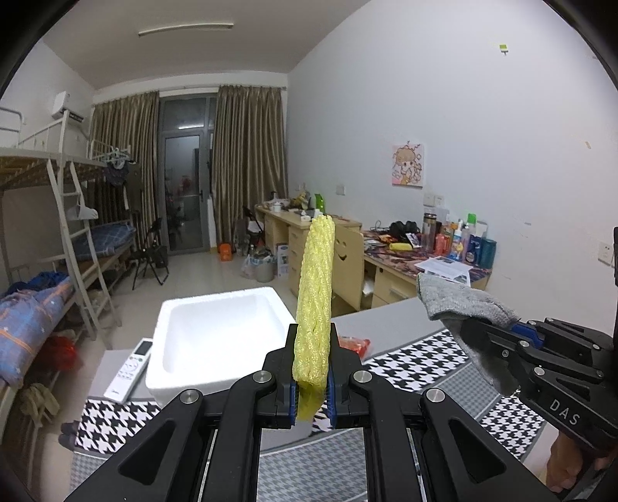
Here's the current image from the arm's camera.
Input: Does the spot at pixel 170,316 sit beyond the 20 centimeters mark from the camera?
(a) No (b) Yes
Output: (b) Yes
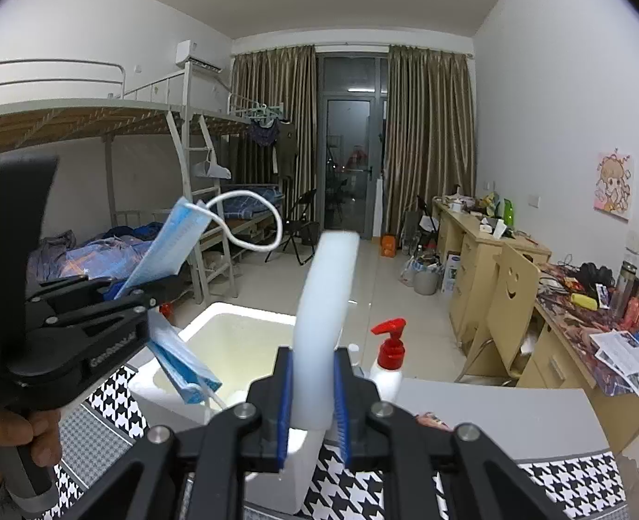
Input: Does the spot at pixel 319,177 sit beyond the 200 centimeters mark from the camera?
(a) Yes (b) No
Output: (a) Yes
